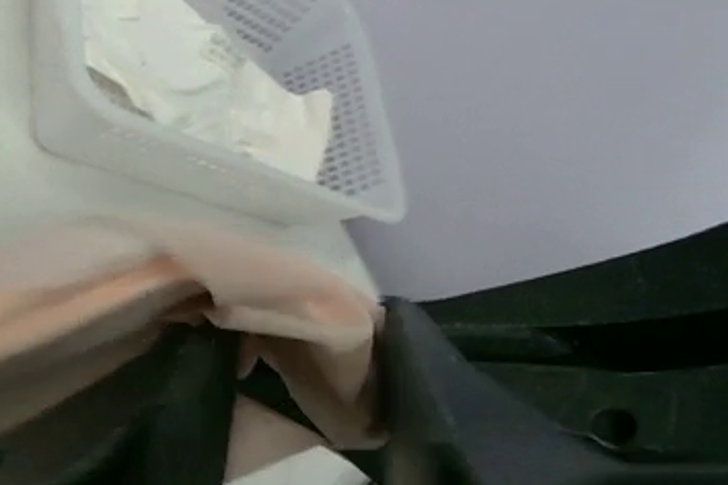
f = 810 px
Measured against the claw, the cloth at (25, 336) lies left.
